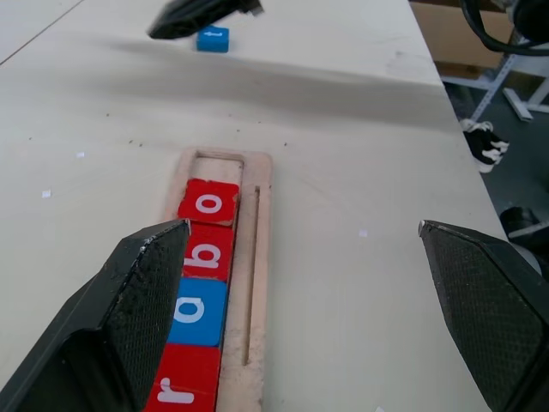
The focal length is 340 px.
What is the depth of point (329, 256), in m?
0.188
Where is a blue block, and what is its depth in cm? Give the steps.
Position in the image: (211, 39)
Endpoints: (196, 39), (229, 39)
Span in the image = 229 - 196 = 33 px
True span ≈ 3.2 cm
Depth = focal length * true span / span in the image = 340 * 3.2 / 33 = 33.0 cm
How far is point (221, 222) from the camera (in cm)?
18.3
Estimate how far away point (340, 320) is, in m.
0.165
